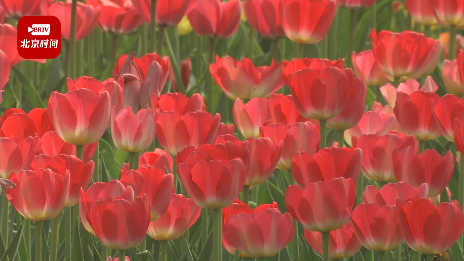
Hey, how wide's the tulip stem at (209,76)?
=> 0.7 cm.
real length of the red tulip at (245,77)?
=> 7.4 cm.
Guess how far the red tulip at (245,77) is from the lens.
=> 93.0 cm.
